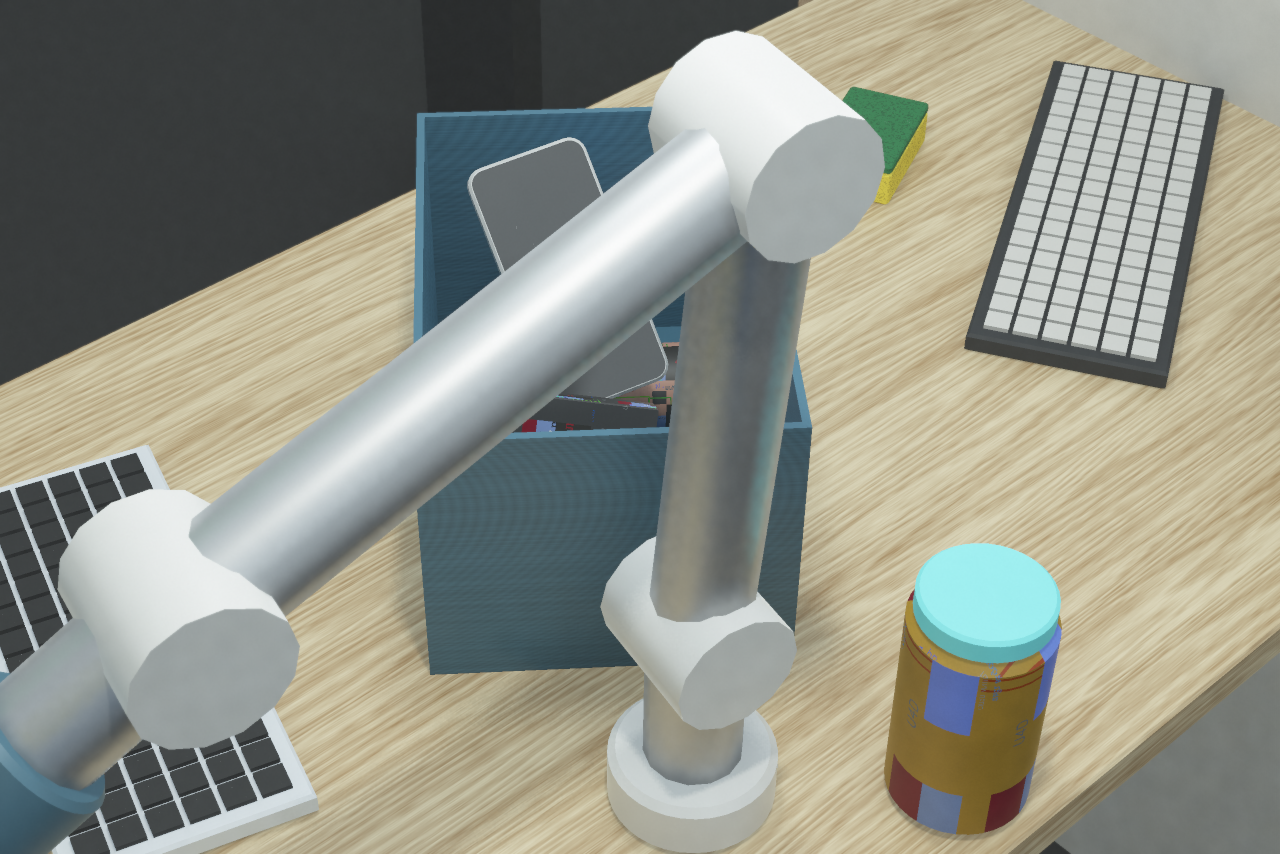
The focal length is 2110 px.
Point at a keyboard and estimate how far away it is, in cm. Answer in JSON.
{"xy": [1100, 226], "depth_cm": 145.9}
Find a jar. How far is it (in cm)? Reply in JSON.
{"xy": [972, 687], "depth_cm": 100.0}
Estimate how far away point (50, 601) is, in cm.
117.3
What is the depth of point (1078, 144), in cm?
153.0
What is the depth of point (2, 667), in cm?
113.9
